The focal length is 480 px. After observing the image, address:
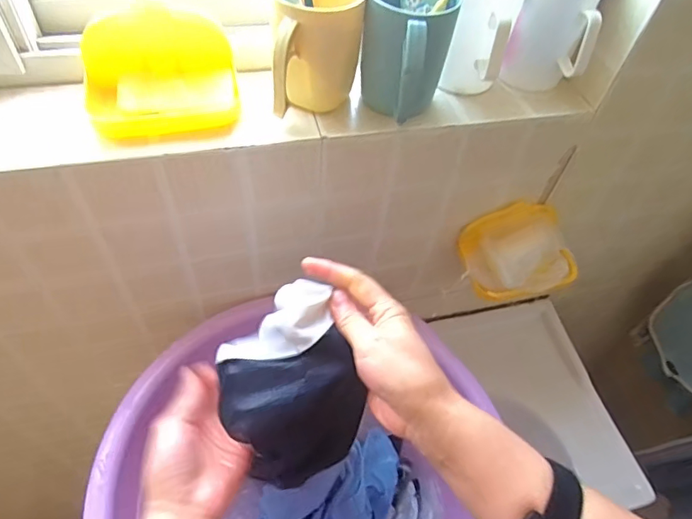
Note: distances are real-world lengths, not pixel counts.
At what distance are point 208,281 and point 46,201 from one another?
19.8cm

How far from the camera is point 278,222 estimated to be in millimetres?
528

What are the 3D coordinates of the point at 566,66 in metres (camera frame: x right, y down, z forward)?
(0.225, -0.197, 0.489)

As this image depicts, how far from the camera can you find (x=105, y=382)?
674 mm

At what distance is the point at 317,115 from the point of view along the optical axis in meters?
0.470

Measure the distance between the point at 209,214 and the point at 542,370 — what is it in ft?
1.878

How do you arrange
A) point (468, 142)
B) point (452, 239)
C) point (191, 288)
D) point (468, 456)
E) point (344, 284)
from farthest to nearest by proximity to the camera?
point (452, 239), point (191, 288), point (468, 142), point (344, 284), point (468, 456)

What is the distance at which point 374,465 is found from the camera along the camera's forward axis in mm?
560

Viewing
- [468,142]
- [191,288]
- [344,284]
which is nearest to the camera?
[344,284]

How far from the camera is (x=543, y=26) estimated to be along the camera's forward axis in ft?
1.559

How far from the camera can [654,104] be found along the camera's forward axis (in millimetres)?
546

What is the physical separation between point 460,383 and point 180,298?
0.348 meters

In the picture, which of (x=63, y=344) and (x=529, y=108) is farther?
(x=63, y=344)

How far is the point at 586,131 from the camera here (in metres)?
0.537

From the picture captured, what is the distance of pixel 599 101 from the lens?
1.663 feet

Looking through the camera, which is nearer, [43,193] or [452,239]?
[43,193]

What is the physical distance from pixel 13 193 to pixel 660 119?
0.678m

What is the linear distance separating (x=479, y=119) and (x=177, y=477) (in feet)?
1.376

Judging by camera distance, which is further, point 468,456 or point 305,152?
point 305,152

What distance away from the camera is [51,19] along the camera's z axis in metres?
0.471

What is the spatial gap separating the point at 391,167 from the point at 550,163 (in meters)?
0.196

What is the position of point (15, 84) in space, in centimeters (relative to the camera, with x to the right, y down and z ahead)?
(-31.6, -16.7, 45.3)

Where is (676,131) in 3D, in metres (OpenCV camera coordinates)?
(0.396, -0.154, 0.580)
